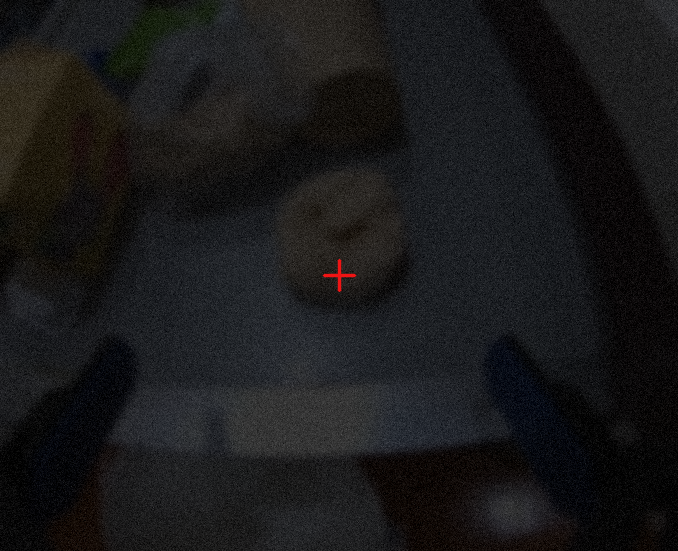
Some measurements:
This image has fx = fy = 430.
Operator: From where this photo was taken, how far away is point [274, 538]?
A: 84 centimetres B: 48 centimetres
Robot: B
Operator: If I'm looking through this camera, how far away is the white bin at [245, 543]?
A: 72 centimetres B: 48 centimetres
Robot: B
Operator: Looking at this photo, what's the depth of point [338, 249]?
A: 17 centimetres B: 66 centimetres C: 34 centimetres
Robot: A
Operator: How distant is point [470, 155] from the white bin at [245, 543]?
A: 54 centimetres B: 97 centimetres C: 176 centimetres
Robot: A
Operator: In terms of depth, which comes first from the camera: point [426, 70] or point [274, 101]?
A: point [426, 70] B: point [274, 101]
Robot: B
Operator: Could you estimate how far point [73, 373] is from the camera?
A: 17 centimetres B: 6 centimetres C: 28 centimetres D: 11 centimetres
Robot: A
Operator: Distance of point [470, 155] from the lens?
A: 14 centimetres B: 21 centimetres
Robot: B
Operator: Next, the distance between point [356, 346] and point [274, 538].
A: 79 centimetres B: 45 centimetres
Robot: B
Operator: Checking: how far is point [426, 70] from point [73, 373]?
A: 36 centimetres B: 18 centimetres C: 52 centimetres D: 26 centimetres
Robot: D
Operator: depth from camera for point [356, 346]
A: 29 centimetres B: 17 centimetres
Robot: B
